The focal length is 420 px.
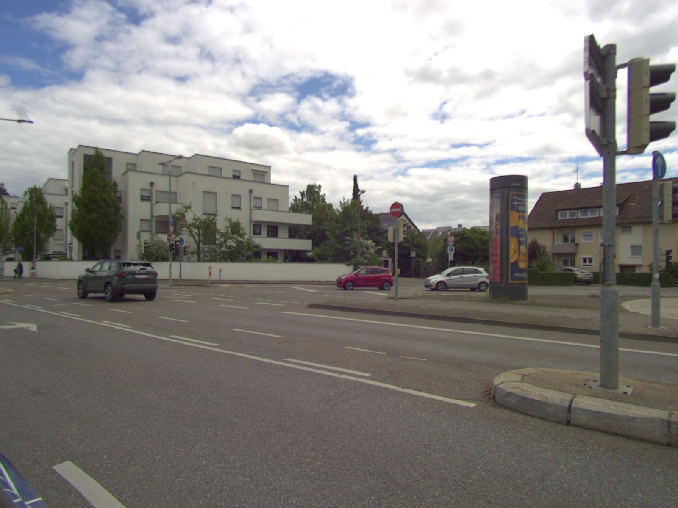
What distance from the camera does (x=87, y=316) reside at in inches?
466

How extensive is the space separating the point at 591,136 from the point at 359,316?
950 cm

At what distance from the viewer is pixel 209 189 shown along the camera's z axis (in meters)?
42.0

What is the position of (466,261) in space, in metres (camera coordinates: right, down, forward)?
(11.87, 0.66, 39.58)

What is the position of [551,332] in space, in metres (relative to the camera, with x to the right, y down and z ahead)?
(4.83, 1.74, 9.68)

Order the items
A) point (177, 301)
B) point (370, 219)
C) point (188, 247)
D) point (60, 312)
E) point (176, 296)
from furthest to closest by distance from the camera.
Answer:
point (370, 219)
point (188, 247)
point (176, 296)
point (177, 301)
point (60, 312)

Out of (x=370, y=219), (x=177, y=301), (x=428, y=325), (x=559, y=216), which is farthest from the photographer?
(x=559, y=216)

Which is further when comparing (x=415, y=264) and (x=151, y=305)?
(x=415, y=264)

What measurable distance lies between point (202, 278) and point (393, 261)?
31.7m

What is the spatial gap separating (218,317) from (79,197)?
35608 millimetres

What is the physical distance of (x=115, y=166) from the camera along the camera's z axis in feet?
137

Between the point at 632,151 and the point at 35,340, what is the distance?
9676 mm

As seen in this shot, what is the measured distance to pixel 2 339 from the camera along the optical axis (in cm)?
810

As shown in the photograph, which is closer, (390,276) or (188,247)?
(390,276)

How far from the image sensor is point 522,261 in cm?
1645

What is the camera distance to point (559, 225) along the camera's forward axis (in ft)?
162

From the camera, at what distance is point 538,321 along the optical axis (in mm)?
10289

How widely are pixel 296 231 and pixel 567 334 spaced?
5002cm

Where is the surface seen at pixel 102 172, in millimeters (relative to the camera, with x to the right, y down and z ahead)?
(-21964, -7335, 39029)

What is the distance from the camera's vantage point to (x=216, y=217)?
123ft

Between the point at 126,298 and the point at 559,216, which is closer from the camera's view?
the point at 126,298

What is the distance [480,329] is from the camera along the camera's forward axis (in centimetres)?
1021

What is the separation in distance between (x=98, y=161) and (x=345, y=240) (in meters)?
23.9
